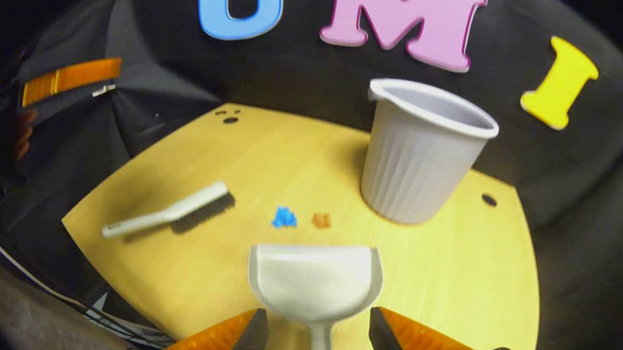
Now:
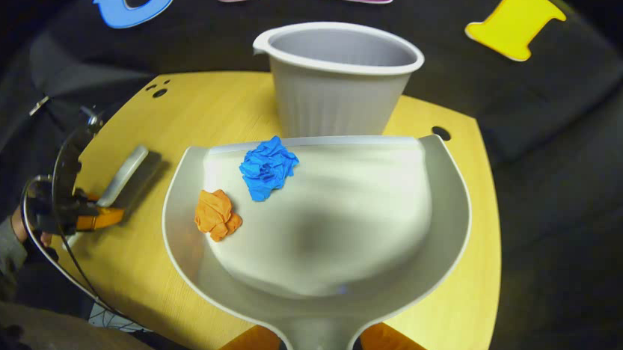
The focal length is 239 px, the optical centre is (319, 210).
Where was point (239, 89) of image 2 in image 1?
[314, 135]
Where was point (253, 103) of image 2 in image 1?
[329, 152]
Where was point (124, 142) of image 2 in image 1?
[191, 156]
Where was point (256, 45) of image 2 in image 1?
[374, 90]
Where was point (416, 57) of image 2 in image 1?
[492, 125]
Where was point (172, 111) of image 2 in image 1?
[244, 141]
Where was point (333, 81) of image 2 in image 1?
[443, 138]
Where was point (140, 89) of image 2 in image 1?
[207, 112]
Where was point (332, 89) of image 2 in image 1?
[439, 145]
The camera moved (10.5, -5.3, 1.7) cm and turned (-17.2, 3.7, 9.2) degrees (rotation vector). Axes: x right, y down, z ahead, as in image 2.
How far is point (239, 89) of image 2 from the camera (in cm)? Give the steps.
Same point in image 1: (314, 135)
Lens distortion: too large to triangulate
Estimated depth ≈ 53.0 cm
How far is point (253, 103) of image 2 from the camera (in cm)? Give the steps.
Same point in image 1: (329, 152)
Lens distortion: too large to triangulate
Estimated depth ≈ 49.9 cm
